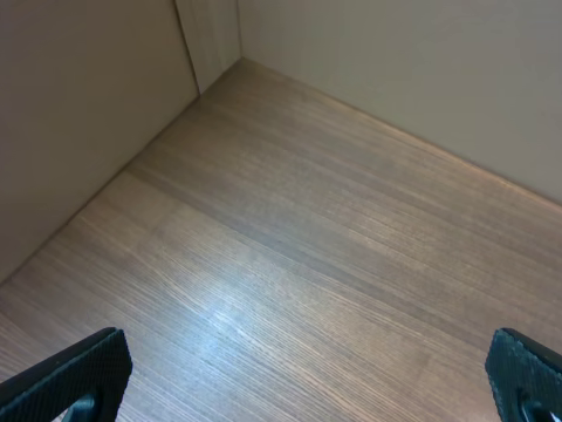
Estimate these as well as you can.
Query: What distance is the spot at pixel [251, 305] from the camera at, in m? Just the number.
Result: 0.453
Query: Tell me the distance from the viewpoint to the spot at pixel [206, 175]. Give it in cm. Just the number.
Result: 55.1
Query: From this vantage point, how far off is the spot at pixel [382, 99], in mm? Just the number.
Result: 559
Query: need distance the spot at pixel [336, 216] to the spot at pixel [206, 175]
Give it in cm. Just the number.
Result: 19.4
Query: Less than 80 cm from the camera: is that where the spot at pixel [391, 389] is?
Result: yes
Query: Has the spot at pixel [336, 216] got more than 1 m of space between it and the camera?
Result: no
